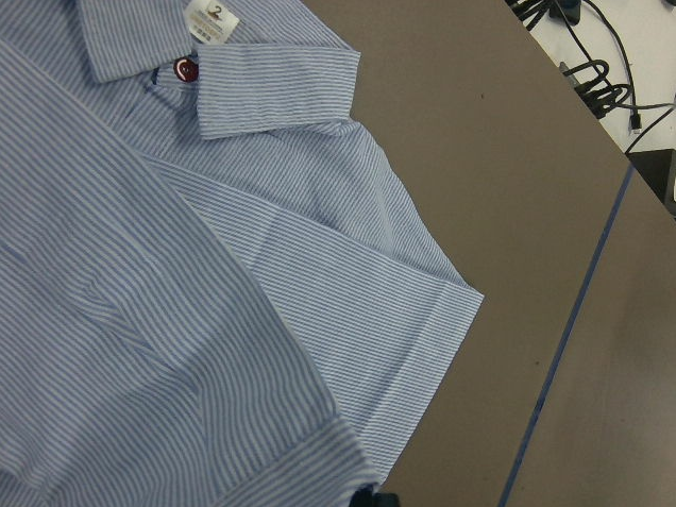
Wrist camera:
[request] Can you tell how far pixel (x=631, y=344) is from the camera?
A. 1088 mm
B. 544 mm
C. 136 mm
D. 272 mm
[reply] B.
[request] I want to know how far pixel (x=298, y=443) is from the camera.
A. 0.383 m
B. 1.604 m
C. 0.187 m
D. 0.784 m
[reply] C.
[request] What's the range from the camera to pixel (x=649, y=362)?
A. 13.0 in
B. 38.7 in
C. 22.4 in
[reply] C.
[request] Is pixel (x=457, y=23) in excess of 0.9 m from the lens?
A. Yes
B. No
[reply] B.
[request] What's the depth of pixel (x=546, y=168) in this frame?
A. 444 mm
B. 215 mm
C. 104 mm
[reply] A.
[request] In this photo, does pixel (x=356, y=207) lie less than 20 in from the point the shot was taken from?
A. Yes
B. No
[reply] A.
